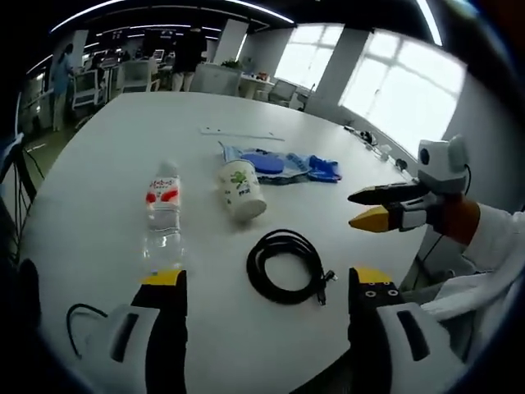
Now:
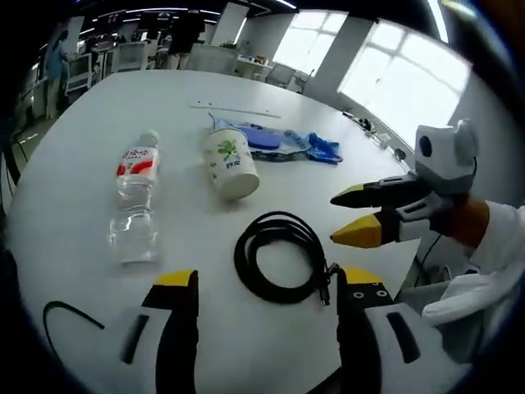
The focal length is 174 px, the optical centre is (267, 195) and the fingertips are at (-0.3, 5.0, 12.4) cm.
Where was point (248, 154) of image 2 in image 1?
[256, 183]
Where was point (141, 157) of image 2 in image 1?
[168, 187]
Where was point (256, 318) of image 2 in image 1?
[265, 316]
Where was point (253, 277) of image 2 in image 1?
[263, 282]
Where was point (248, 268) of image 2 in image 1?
[258, 275]
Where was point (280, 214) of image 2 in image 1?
[284, 231]
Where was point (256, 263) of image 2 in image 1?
[265, 272]
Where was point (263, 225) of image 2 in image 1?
[270, 240]
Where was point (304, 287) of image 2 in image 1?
[305, 290]
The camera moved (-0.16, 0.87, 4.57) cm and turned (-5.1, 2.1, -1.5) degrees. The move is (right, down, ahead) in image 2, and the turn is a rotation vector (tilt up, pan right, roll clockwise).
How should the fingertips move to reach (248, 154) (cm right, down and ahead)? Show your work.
Same point in image 1: (256, 183)
Lens distortion: small
Corrected for the turn = (256, 183) rotated by (5.1, -2.1, 1.5) degrees = (250, 167)
Parallax in y = 167 - 154 = 13 px
Pixels from centre = 167 - 195 = -28 px
Depth = (focal length * move down - pixels from centre * move ahead) / parallax = (174 * 0.87 - (-28) * 4.57) / 13 = (151.38 - (-127.96)) / 13 = 279.34 / 13 = 21.5 cm
Right of the camera ≈ -2.5 cm
Down from the camera ≈ -5.2 cm
From the fingertips = (right, down, depth) - fingertips = (-2.5, -5.2, 21.5) - (-0.3, 5.0, 12.4) = (-2.2, -10.2, 9.1) cm
Would closing now pinch that exact spot? no
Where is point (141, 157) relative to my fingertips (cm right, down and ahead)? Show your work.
Same point in image 1: (168, 187)
Lens distortion: too large to triangulate
Estimated depth ≈ 14.3 cm
Right of the camera ≈ -13.2 cm
Down from the camera ≈ -4.0 cm
From the fingertips = (right, down, depth) - fingertips = (-13.2, -4.0, 14.3) - (-0.3, 5.0, 12.4) = (-12.9, -9.0, 1.9) cm
Would closing now pinch that exact spot? no
